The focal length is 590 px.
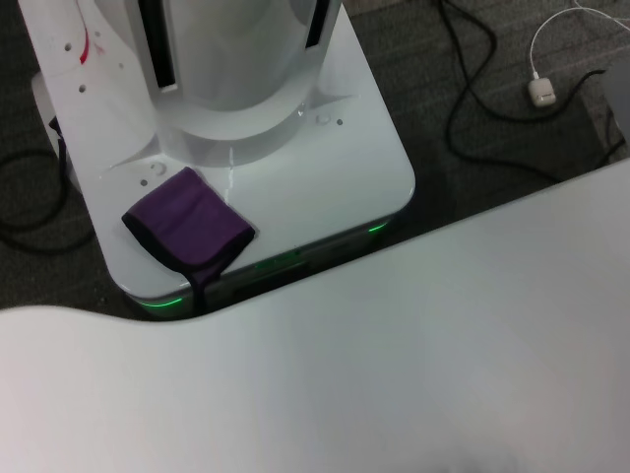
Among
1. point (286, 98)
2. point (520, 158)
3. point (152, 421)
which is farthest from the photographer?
point (520, 158)

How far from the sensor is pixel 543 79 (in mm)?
1175

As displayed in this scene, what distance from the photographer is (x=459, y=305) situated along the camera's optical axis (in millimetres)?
217

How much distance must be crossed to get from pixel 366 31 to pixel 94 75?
570mm

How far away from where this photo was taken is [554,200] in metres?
0.232

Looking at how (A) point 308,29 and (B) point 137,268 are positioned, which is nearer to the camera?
(A) point 308,29

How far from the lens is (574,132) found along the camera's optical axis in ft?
3.858

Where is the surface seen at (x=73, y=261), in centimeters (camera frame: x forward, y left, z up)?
(100.4, 41.5, -4.0)

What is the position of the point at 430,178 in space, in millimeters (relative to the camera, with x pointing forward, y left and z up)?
(1110, -203, 110)

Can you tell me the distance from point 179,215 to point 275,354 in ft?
1.848

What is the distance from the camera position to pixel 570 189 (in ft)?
0.770

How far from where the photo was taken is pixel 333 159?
794mm

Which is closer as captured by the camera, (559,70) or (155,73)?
(155,73)

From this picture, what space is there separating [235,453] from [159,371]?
37 mm

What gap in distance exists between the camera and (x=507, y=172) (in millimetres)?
1135

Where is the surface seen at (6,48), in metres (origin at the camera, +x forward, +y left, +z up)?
(1.065, 0.558, 0.335)

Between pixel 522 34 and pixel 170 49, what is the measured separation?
0.886 m

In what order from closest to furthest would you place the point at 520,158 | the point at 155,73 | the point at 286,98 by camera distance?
the point at 155,73, the point at 286,98, the point at 520,158

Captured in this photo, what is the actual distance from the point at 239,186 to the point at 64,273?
0.415 m

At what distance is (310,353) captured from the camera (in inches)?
8.09

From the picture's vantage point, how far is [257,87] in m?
0.644

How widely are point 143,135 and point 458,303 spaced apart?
24.60 inches

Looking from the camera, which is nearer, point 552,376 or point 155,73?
point 552,376
